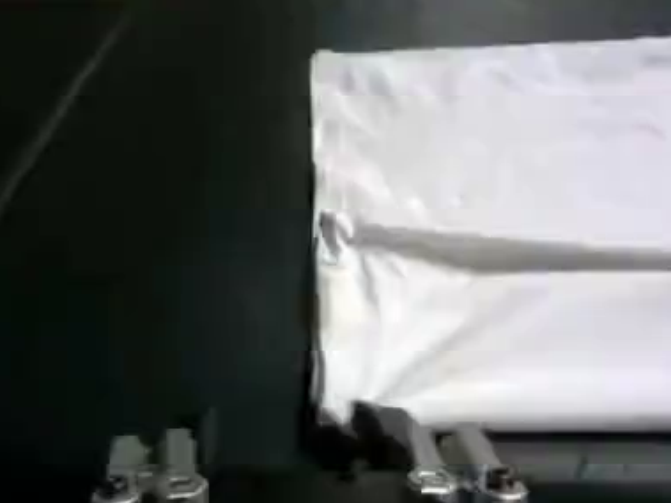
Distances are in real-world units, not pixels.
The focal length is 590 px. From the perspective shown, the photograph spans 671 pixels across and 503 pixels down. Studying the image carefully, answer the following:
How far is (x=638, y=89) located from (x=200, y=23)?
1.261ft

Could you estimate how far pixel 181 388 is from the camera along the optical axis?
0.885ft

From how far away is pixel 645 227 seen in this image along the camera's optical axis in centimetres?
33.7

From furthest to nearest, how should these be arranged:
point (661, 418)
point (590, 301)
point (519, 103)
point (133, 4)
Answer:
point (133, 4)
point (519, 103)
point (590, 301)
point (661, 418)

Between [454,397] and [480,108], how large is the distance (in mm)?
246

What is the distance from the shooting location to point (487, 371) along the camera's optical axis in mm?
266

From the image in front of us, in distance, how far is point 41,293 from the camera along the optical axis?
316mm

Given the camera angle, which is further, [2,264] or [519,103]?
[519,103]

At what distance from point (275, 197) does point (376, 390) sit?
0.162 m

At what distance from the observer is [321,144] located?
0.408 m

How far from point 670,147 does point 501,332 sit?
0.196m

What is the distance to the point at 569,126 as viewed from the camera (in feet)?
1.351

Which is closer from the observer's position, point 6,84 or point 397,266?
point 397,266

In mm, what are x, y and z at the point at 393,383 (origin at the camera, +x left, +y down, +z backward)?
(-25, 58, -257)

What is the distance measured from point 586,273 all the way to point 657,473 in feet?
0.350

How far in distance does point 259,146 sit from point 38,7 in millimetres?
406

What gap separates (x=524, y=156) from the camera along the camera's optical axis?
388mm

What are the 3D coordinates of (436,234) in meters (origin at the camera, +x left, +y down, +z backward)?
(-0.054, -0.009, -0.328)

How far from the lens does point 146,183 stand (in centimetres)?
38.9

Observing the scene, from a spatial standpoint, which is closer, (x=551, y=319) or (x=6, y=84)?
(x=551, y=319)

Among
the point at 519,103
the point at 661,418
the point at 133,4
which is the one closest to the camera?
the point at 661,418

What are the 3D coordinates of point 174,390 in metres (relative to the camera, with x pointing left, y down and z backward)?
(0.077, 0.066, -0.269)

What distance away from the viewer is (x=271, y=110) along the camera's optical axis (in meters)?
0.453
